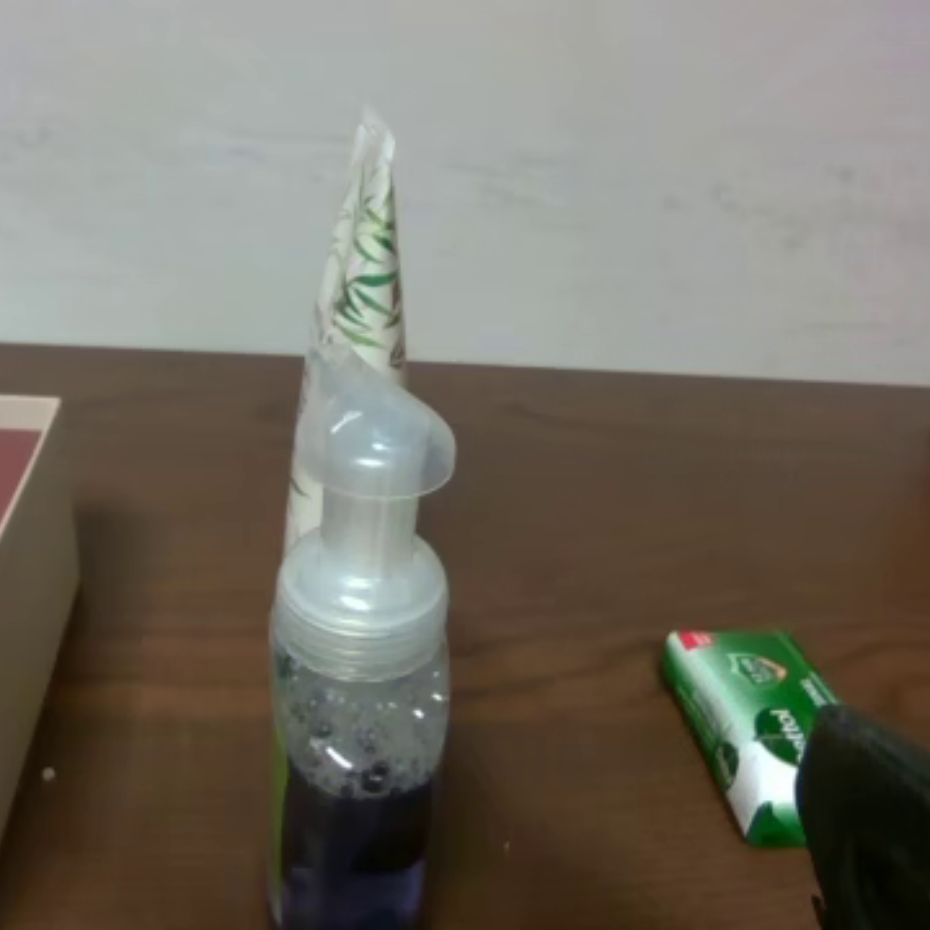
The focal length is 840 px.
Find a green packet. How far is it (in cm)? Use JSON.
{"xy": [742, 680], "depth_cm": 32.1}
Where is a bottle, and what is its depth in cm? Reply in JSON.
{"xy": [357, 623], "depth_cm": 18.4}
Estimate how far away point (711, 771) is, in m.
0.31
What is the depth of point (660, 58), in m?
0.52
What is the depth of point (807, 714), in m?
0.30
